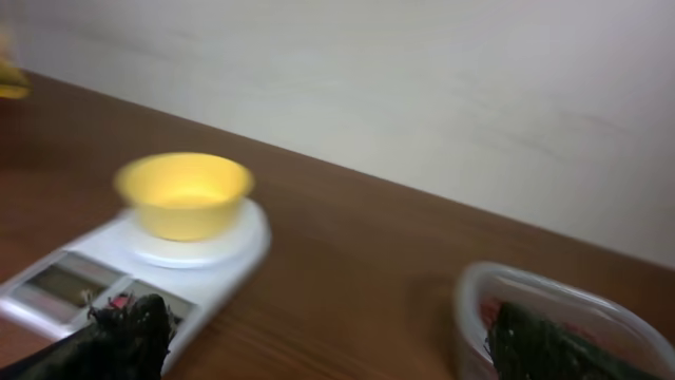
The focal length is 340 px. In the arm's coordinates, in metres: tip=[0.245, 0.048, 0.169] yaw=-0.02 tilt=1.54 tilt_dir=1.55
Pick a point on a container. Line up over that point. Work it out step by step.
Container: at (184, 189)
Where the gripper would land: below the picture
Offset right in the picture ~ -0.156 m
Offset up in the picture ~ 0.281 m
Picture right, in the arm's axes = (cos(yaw), sin(yaw)) = (cos(-0.02), sin(-0.02)) = (1.000, -0.020)
Picture up, in the arm's axes = (-sin(yaw), cos(yaw)) = (0.020, 1.000)
Move = offset right * picture right + offset up * picture up = -0.156 * (1.000, -0.020) + 0.281 * (0.020, 1.000) = (-0.150, 0.284) m
Goal = tip + move = (0.245, 0.048) + (-0.150, 0.284) = (0.095, 0.332) m
Distance to move = sqrt((-0.150)**2 + 0.284**2) = 0.321 m
Already lined up (within 0.02 m)? 0.321 >= 0.02, so no
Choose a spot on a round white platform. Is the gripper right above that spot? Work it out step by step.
Round white platform: at (167, 253)
Where the gripper would land: below the picture
Offset right in the picture ~ -0.133 m
Offset up in the picture ~ 0.182 m
Picture right, in the arm's axes = (cos(yaw), sin(yaw)) = (cos(-0.02), sin(-0.02)) = (1.000, -0.020)
Picture up, in the arm's axes = (-sin(yaw), cos(yaw)) = (0.020, 1.000)
Move = offset right * picture right + offset up * picture up = -0.133 * (1.000, -0.020) + 0.182 * (0.020, 1.000) = (-0.129, 0.185) m
Goal = tip + move = (0.245, 0.048) + (-0.129, 0.185) = (0.116, 0.233) m
Distance to move = sqrt((-0.129)**2 + 0.185**2) = 0.226 m
Lined up (within 0.02 m)? 0.226 >= 0.02, so no
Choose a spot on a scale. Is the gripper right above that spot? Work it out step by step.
Scale: at (118, 263)
Where the gripper would land: below the picture
Offset right in the picture ~ -0.175 m
Offset up in the picture ~ 0.176 m
Picture right, in the arm's axes = (cos(yaw), sin(yaw)) = (cos(-0.02), sin(-0.02)) = (1.000, -0.020)
Picture up, in the arm's axes = (-sin(yaw), cos(yaw)) = (0.020, 1.000)
Move = offset right * picture right + offset up * picture up = -0.175 * (1.000, -0.020) + 0.176 * (0.020, 1.000) = (-0.171, 0.179) m
Goal = tip + move = (0.245, 0.048) + (-0.171, 0.179) = (0.074, 0.227) m
Distance to move = sqrt((-0.171)**2 + 0.179**2) = 0.248 m
Lined up (within 0.02 m)? 0.248 >= 0.02, so no
